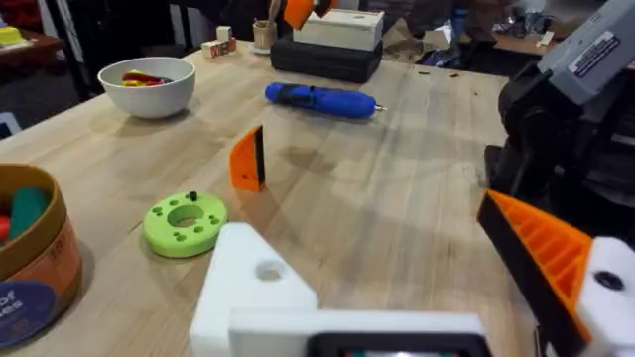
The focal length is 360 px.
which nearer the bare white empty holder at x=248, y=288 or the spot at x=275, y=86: the bare white empty holder at x=248, y=288
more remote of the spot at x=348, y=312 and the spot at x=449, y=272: the spot at x=449, y=272
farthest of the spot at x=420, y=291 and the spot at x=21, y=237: the spot at x=420, y=291
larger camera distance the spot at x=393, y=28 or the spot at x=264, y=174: the spot at x=393, y=28
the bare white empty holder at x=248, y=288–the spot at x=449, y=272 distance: 297 millimetres
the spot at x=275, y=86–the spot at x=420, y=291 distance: 465 millimetres
